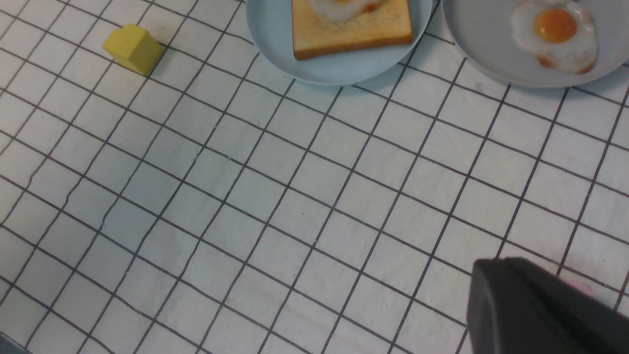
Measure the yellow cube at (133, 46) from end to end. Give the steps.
Actual size ~ 4.5 cm
Endpoints: (121, 65), (146, 29)
Size in pixels = sqrt((146 - 121)**2 + (65 - 29)**2) = 44 px
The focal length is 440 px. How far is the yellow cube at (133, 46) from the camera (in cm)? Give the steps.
Depth = focal length * actual size / size in pixels = 440 * 4.5 / 44 = 45.0 cm
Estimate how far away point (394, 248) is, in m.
0.39
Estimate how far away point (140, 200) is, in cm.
43.5
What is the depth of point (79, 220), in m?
0.44
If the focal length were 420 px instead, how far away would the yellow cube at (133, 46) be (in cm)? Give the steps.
Depth = focal length * actual size / size in pixels = 420 * 4.5 / 44 = 43.0 cm
